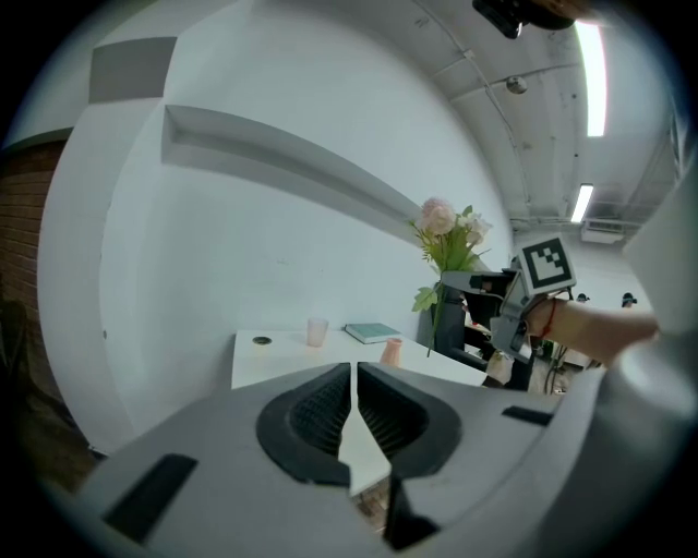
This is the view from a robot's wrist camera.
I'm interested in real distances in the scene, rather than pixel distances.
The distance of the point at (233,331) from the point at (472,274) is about 30.3 in.
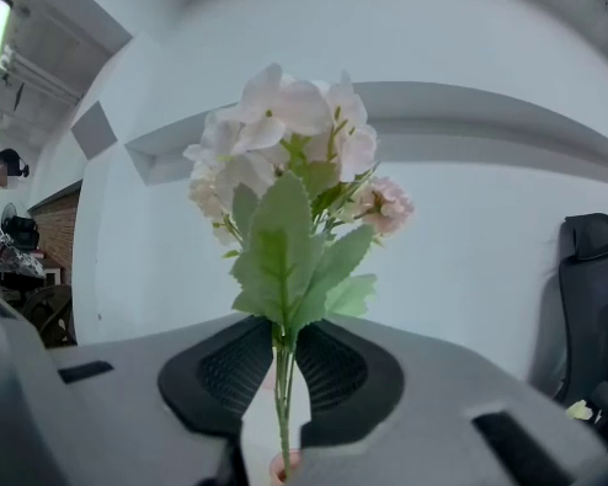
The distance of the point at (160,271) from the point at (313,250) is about 32.6 in.
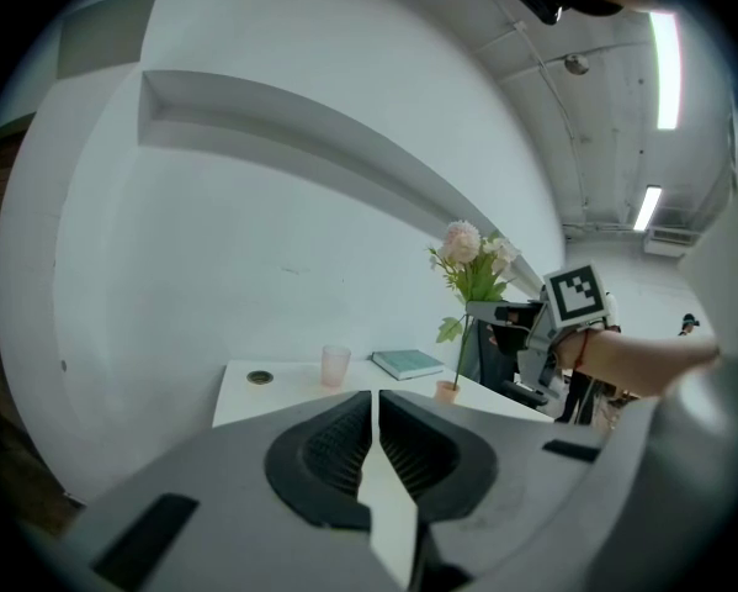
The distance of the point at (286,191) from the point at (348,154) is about 10.4 in.
